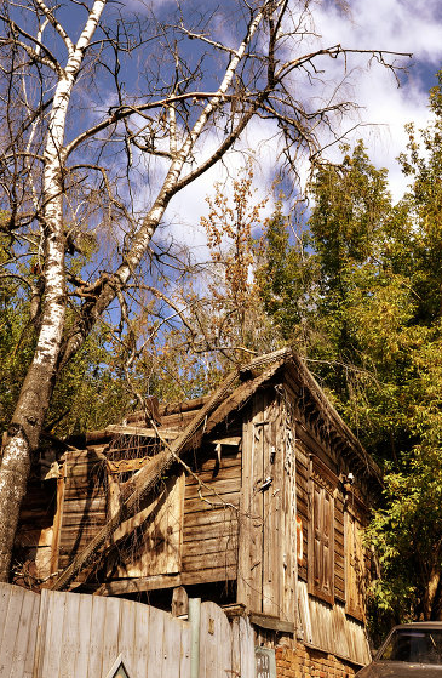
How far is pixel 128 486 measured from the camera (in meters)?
10.9

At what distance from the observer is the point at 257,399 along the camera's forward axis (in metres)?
10.7

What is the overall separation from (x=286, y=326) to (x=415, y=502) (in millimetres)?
7103

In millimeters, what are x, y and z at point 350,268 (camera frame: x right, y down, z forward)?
(3139, -1707, 17618)

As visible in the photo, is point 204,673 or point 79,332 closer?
point 204,673

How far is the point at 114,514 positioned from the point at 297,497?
2.74 m

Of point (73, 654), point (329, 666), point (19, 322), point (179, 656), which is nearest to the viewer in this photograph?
point (73, 654)

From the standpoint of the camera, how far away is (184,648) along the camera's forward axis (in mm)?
6861

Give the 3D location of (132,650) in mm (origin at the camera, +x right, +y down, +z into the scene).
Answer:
(-726, 2543, 6139)

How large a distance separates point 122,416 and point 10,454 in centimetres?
295

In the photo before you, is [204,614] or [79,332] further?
[79,332]

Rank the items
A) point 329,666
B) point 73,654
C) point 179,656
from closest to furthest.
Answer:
point 73,654
point 179,656
point 329,666

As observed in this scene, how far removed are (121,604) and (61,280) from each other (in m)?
4.85

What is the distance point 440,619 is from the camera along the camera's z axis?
14576 millimetres

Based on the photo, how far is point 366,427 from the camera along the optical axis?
15.7 meters

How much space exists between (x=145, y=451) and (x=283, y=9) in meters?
6.97

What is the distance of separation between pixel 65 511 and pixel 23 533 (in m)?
1.01

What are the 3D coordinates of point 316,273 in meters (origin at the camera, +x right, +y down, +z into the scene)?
(2.49, -1.71, 18.93)

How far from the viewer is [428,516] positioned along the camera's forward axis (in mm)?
13697

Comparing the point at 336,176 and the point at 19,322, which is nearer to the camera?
the point at 336,176

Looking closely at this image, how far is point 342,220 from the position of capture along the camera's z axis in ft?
58.1

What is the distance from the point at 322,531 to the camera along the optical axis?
12.4 metres

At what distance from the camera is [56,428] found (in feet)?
80.0
